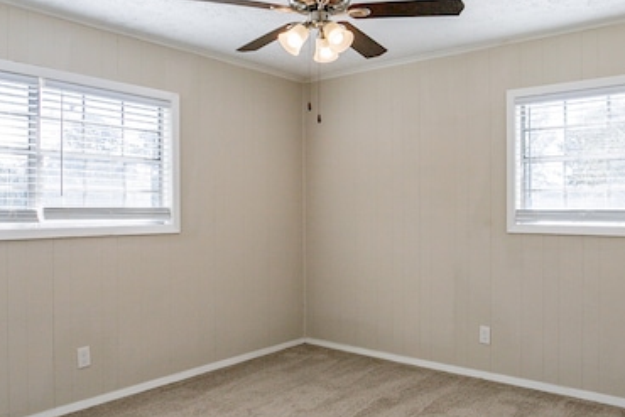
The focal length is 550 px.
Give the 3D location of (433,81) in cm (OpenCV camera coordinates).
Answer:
(98, -102, 439)

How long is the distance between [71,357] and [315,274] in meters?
2.27

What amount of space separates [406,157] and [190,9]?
2.06 meters

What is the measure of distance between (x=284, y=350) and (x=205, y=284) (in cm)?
107

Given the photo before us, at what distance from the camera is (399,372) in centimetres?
431

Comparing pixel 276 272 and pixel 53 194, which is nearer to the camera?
pixel 53 194

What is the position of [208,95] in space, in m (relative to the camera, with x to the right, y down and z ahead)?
(-0.82, -0.90, 4.45)

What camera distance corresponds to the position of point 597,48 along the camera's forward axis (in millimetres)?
3577

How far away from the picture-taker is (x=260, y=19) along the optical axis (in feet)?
12.0

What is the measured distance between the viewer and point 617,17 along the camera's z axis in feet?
11.3

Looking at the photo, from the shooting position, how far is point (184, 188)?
4.29 meters

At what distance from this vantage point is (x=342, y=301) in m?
5.02

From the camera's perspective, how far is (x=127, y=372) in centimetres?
392

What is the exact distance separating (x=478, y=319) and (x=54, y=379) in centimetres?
293

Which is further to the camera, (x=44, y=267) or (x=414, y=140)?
(x=414, y=140)

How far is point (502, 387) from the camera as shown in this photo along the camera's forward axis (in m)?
3.88

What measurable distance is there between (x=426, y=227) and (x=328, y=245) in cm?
105

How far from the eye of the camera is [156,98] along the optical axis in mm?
4116

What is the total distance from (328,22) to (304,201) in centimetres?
291

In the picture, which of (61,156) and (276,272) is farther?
(276,272)

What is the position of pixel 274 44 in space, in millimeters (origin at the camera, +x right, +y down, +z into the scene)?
(-279, -1228, 4145)
